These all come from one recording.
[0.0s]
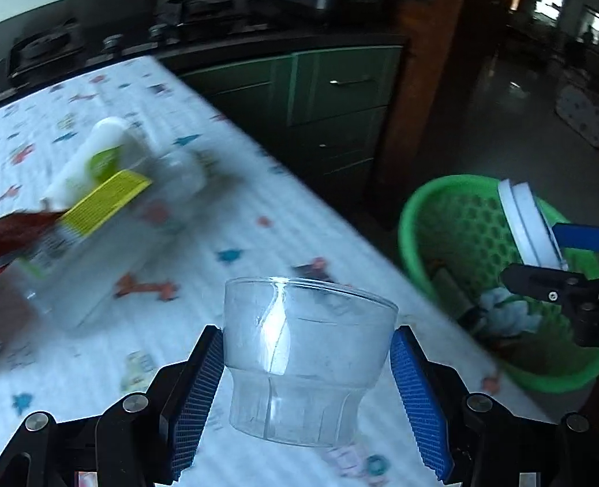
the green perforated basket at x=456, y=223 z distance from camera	16 inches
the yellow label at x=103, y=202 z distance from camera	8 inches
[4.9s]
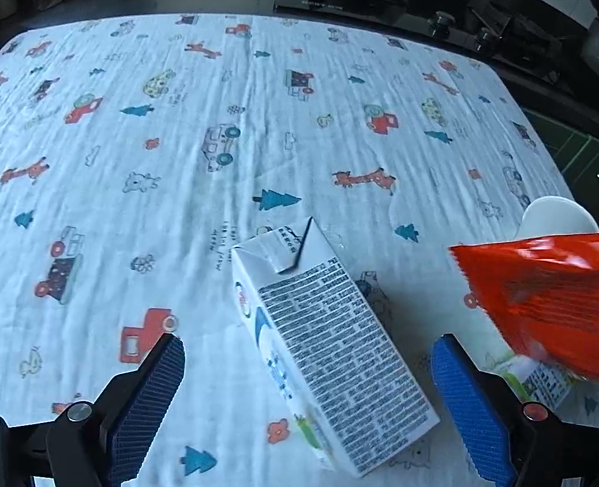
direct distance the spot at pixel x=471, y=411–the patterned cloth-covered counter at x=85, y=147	12 inches
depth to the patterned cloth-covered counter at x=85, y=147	10 inches
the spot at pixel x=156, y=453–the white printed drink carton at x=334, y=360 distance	4 inches
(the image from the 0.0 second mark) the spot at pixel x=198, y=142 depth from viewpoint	14 inches
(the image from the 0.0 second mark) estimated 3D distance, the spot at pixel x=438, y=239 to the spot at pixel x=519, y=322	6 inches
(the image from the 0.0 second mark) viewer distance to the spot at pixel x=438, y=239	17 inches
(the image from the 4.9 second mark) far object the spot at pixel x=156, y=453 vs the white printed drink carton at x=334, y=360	The spot at pixel x=156, y=453
